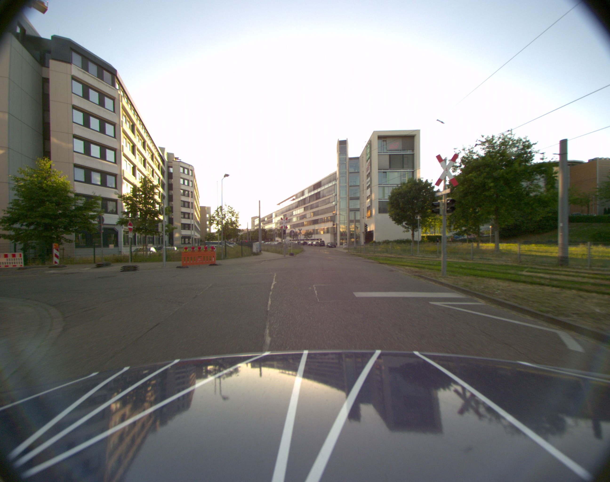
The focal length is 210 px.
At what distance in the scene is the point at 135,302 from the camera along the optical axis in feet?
20.9

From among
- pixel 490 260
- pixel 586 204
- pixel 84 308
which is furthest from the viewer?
pixel 586 204

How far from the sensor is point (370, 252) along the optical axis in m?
25.0

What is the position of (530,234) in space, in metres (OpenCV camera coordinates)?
(51.94, -1.98, 49.57)

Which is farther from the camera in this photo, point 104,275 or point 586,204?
point 586,204

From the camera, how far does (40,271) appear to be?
45.3 feet

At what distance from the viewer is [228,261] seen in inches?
705

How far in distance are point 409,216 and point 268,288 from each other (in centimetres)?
2961

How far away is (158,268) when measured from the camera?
1439 centimetres

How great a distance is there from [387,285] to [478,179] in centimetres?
1538

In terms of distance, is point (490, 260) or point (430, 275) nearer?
point (430, 275)

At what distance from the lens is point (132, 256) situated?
1738 cm

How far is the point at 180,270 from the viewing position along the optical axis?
13.6 m

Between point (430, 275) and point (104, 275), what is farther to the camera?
point (104, 275)

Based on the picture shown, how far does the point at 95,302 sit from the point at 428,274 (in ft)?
40.8

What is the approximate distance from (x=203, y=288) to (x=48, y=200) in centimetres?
2000

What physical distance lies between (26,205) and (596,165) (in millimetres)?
112079

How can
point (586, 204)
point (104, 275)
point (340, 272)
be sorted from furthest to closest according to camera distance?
point (586, 204), point (104, 275), point (340, 272)

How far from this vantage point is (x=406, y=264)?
548 inches

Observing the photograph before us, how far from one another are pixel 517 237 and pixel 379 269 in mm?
61047

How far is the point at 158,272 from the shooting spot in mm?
12630

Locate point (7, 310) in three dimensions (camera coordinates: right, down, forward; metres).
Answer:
(-8.16, 1.82, 5.85)

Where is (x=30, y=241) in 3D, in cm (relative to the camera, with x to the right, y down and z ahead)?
(-2167, -13, 1683)
